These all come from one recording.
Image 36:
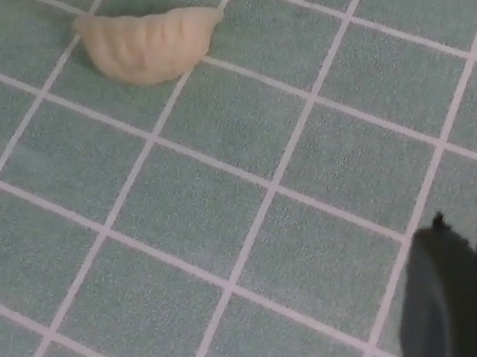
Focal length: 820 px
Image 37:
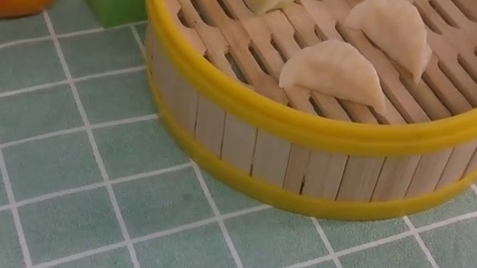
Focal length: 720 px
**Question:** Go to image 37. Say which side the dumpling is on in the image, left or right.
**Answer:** Right.

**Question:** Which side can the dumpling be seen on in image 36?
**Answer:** Left.

